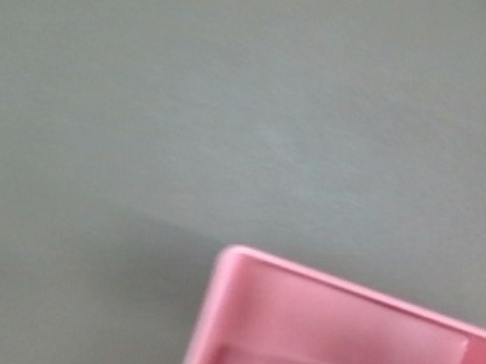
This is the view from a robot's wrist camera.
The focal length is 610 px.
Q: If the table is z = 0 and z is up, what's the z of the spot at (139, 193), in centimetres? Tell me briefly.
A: It's 0.0 cm up.
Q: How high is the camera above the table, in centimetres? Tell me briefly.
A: The camera is at 33.2 cm.
